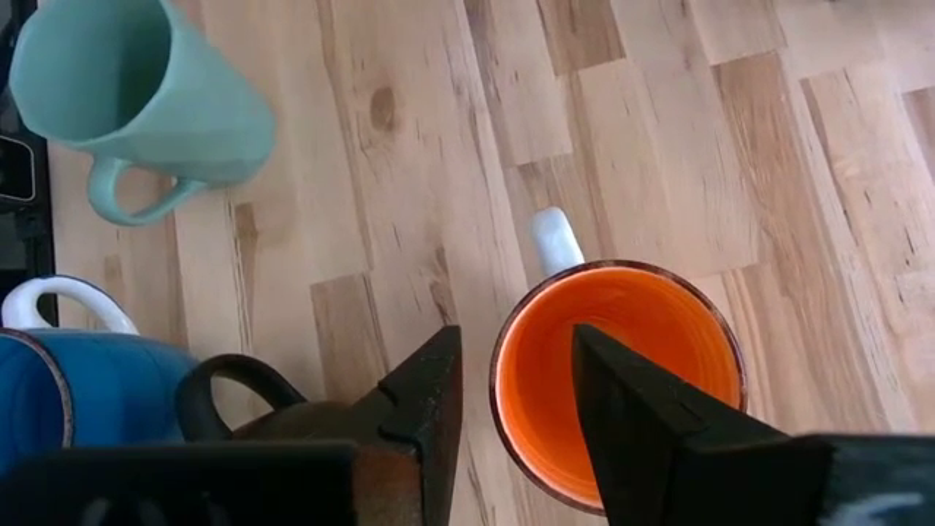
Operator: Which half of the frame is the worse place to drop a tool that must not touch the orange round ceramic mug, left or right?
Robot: Right.
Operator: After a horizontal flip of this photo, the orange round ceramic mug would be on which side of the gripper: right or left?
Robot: Left.
